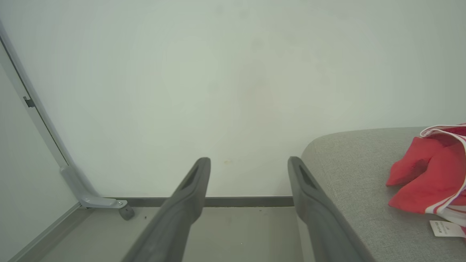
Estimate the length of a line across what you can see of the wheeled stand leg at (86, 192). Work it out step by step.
Actual size ≈ 29.5 cm
Opposite edges: (64, 178), (129, 219)
Apparent size = √((129 - 64)² + (219 - 178)²) = 77 px
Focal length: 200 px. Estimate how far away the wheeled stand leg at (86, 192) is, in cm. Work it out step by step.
Distance from the camera = focal length · actual size / apparent size = 200 · 29.5 / 77 = 76.6 cm
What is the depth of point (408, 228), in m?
0.24
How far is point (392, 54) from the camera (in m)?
0.47
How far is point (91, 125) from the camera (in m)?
0.66
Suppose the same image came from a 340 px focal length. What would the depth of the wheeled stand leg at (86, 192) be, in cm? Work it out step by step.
Distance from the camera = focal length · actual size / apparent size = 340 · 29.5 / 77 = 130.3 cm
